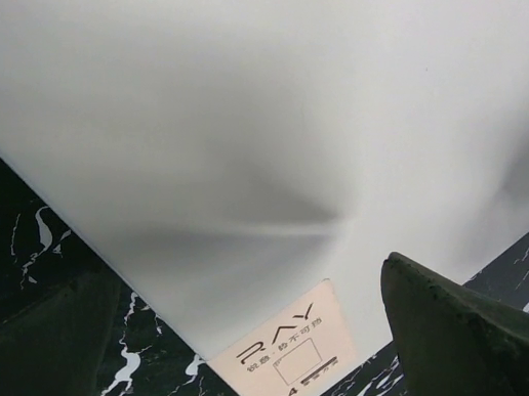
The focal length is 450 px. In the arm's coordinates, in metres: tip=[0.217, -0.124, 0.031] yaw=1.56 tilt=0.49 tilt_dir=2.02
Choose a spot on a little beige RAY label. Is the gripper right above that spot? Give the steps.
Little beige RAY label: pixel (285, 348)
Going straight down, the gripper lands at: (246, 254)
Gap right in the image ~ 0.018 m
Gap up in the image ~ -0.065 m
Image right, in the arm's axes = (cos(yaw), sin(yaw)) = (cos(1.56), sin(1.56)) = (0.011, 1.000)
Image up, in the arm's axes = (-sin(yaw), cos(yaw)) = (-1.000, 0.011)
Move = gap right * image right + gap up * image up = 0.018 * (0.011, 1.000) + (-0.065) * (-1.000, 0.011) = (0.065, 0.017) m
Target = tip + move = (0.217, -0.124) + (0.065, 0.017) = (0.282, -0.107) m
Length of the move = sqrt(0.065**2 + 0.017**2) = 0.067 m
Lined up (within 0.02 m)? 0.067 >= 0.02, so no
